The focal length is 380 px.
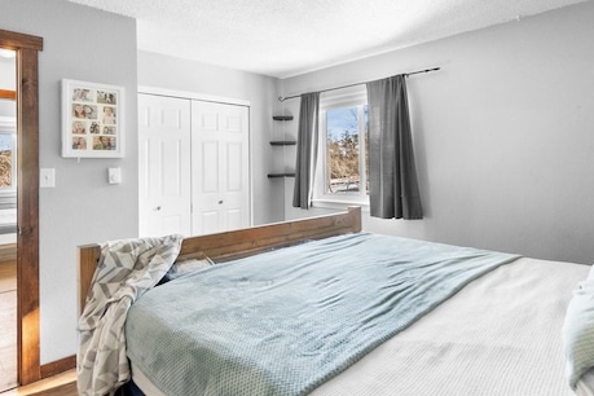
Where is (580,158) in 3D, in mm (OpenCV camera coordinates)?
(1933, -271, 2494)

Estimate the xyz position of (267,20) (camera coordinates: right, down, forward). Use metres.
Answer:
(-0.22, -1.33, 2.78)

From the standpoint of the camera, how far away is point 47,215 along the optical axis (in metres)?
2.52

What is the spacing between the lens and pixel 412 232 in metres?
3.43

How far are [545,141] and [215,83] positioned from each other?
311 centimetres

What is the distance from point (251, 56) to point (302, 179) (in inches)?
54.8

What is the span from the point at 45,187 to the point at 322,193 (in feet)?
8.61

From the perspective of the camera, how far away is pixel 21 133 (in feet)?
7.91

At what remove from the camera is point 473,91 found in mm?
2961

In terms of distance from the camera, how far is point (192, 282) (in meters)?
1.70

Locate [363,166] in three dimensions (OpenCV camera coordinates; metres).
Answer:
(0.70, -0.34, 3.93)

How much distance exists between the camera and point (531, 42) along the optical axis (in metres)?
2.64

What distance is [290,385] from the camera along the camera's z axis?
0.93 m

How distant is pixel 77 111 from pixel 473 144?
2.93 metres

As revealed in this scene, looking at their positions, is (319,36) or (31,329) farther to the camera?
(319,36)

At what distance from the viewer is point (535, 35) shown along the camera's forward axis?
2.62 meters

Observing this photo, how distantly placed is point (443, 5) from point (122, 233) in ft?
9.18

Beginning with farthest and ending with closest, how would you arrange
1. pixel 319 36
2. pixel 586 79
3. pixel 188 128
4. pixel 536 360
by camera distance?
pixel 188 128 → pixel 319 36 → pixel 586 79 → pixel 536 360

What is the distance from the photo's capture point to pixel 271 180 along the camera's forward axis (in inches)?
181

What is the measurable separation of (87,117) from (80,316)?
153cm

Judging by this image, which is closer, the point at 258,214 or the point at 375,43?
the point at 375,43

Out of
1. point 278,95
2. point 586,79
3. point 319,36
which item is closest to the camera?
point 586,79

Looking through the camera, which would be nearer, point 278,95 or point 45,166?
point 45,166
